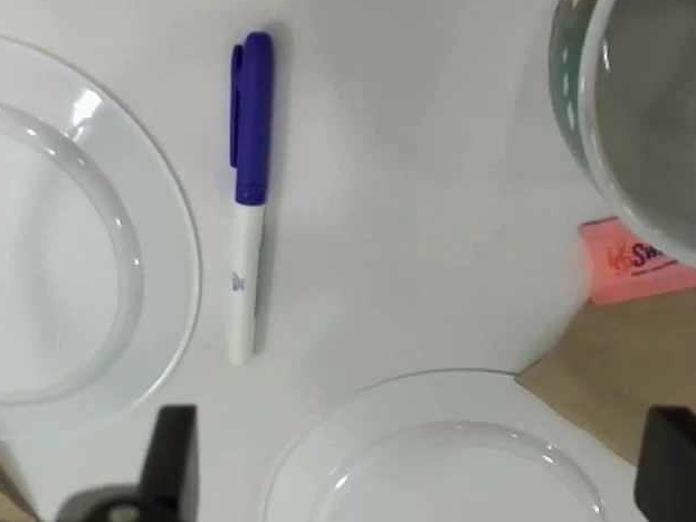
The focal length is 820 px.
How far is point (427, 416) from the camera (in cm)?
36.6
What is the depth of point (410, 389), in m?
0.361
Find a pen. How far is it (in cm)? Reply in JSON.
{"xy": [253, 57], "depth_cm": 29.2}
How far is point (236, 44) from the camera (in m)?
0.302
